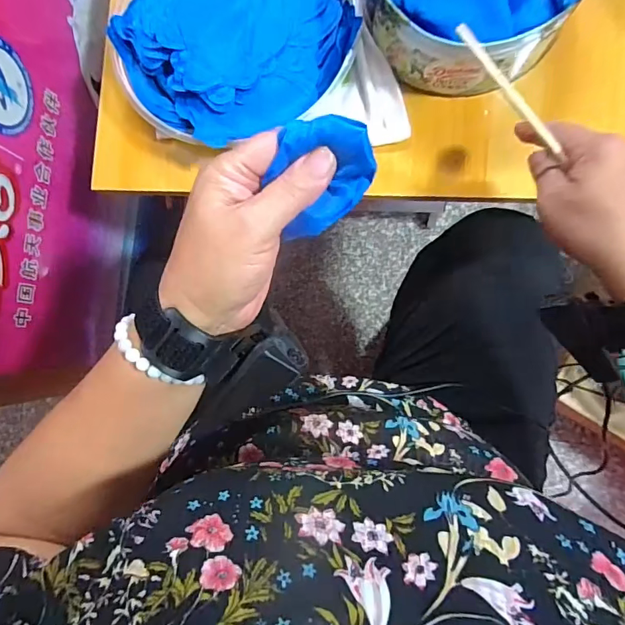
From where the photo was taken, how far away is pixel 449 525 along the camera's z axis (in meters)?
0.215

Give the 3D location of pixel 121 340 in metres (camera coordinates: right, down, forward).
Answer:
(-0.108, 0.016, 0.244)

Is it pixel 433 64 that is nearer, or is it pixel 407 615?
pixel 407 615

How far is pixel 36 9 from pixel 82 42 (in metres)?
0.055

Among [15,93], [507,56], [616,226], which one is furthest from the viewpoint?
[15,93]

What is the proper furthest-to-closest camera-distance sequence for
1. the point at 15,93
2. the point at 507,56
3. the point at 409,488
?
the point at 15,93, the point at 507,56, the point at 409,488

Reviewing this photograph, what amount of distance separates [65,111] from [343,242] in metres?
0.543

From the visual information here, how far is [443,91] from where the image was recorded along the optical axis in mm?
425

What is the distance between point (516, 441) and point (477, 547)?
285mm

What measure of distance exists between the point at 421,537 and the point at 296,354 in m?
0.111

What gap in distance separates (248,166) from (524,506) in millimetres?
222

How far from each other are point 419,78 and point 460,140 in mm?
68

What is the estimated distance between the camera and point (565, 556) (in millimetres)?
202

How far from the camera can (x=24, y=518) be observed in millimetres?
264

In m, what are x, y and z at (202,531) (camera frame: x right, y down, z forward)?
(-0.051, 0.102, 0.201)

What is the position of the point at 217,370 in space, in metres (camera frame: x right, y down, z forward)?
(-0.059, 0.036, 0.271)

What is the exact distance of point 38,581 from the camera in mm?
193

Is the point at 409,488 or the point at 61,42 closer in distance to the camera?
the point at 409,488

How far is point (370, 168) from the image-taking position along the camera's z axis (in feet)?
0.767

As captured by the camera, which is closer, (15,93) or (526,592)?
(526,592)

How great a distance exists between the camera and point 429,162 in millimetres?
430

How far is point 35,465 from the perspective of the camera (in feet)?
0.872

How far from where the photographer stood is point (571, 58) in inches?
17.00
